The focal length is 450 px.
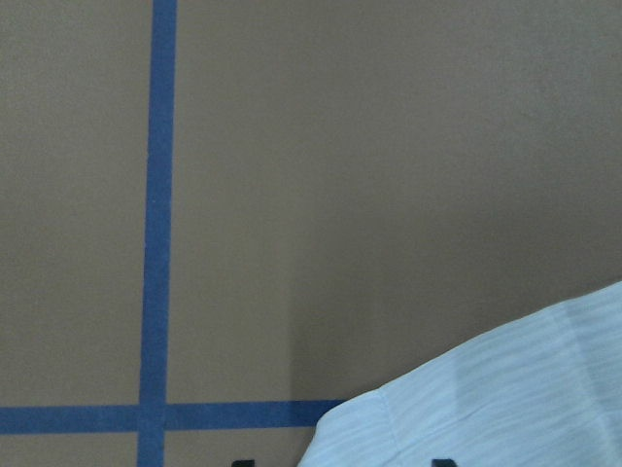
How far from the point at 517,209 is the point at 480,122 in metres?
0.04

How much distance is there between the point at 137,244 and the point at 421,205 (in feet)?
0.39

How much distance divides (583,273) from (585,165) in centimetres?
4.8

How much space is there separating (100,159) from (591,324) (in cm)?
21.5

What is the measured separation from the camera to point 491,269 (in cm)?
19.2

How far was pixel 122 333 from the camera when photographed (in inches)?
6.90

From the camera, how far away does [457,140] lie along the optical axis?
0.20m

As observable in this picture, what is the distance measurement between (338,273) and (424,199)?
49 millimetres

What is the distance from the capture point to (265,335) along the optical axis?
0.18 metres

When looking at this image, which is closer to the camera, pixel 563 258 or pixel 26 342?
pixel 26 342

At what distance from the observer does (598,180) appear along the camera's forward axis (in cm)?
20.1

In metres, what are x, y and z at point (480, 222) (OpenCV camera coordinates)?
(0.072, -0.006, 0.194)

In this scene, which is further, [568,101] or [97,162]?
[568,101]

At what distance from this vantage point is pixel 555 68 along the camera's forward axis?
20.6 cm

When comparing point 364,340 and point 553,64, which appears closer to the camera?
point 364,340

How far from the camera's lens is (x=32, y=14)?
187 mm

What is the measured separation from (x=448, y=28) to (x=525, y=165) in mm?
71

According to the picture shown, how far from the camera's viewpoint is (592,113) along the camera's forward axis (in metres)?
0.20

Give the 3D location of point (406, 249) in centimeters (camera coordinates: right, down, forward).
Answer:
(4.0, 0.6, 19.0)

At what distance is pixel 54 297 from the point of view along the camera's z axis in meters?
0.17

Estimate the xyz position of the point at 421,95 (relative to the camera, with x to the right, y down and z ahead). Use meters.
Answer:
(0.048, -0.062, 0.199)
